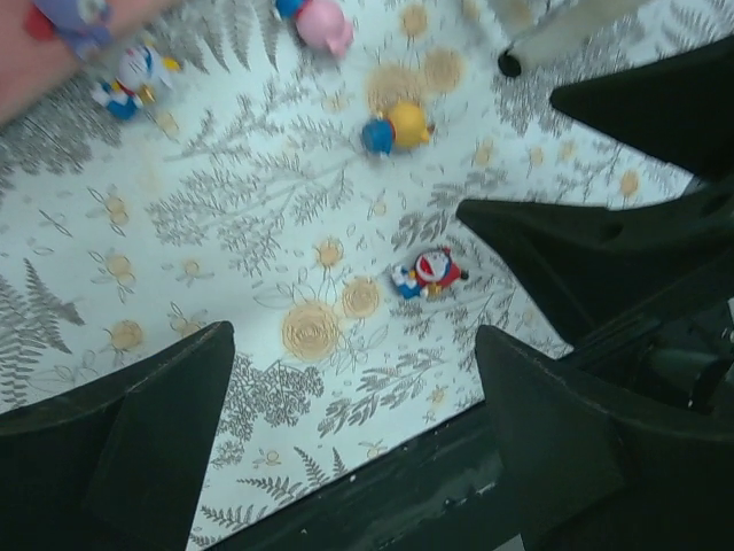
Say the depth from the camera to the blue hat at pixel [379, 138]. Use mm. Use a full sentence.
The z-distance from the camera to the blue hat at pixel [379, 138] is 289 millimetres.
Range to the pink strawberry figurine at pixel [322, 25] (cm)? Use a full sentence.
The depth of the pink strawberry figurine at pixel [322, 25] is 27.2 centimetres.
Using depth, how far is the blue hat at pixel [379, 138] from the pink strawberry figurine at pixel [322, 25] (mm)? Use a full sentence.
Between the blue hat at pixel [379, 138] and the pink strawberry figurine at pixel [322, 25], the distance is 75 millimetres.
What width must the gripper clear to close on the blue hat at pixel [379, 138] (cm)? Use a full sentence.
The physical width of the blue hat at pixel [379, 138] comes out to 2.0 centimetres.
